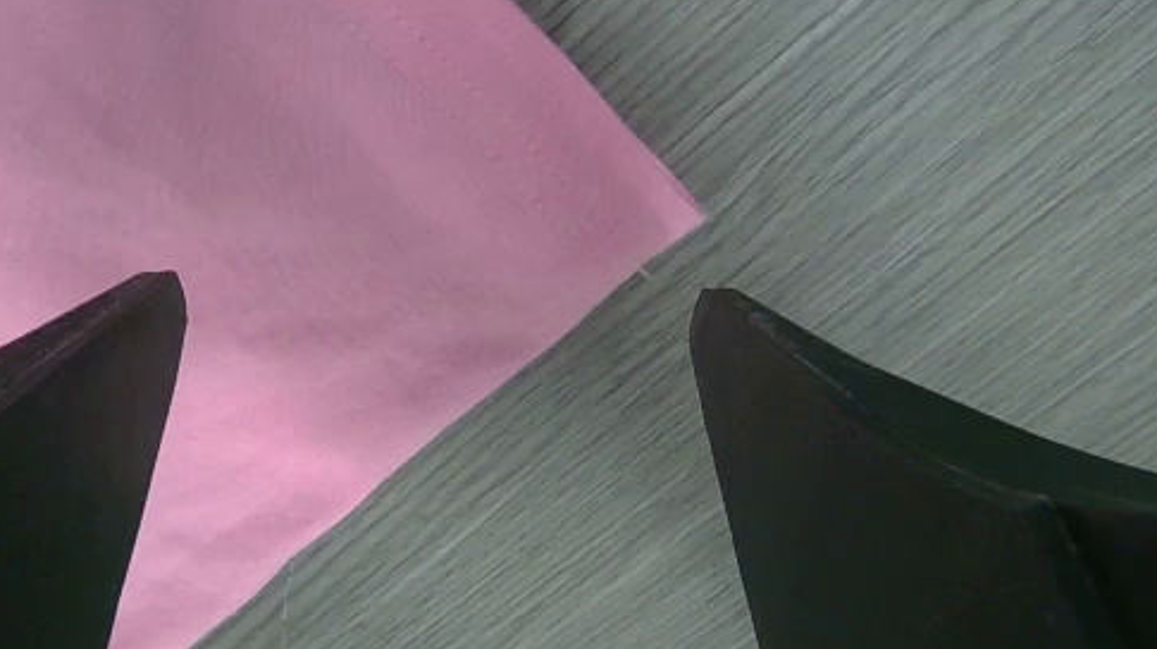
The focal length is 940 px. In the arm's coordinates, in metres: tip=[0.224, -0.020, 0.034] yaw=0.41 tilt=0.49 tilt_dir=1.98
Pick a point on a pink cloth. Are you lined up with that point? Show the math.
Pink cloth: pixel (60, 10)
Going straight down, the gripper lands at: (434, 245)
Gap right in the image ≈ -0.062 m
Gap up in the image ≈ 0.043 m
Image right, in the arm's axes = (cos(yaw), sin(yaw)) = (cos(0.41), sin(0.41)) = (0.917, 0.399)
Image up, in the arm's axes = (-sin(yaw), cos(yaw)) = (-0.399, 0.917)
Move = gap right × image right + gap up × image up = -0.062 × (0.917, 0.399) + 0.043 × (-0.399, 0.917) = (-0.074, 0.015) m
Target = tip + move = (0.224, -0.020) + (-0.074, 0.015) = (0.150, -0.005) m
Distance to move = √((-0.074)² + 0.015²) = 0.076 m
Lined up (within 0.02 m)? 0.076 ≥ 0.02, so no
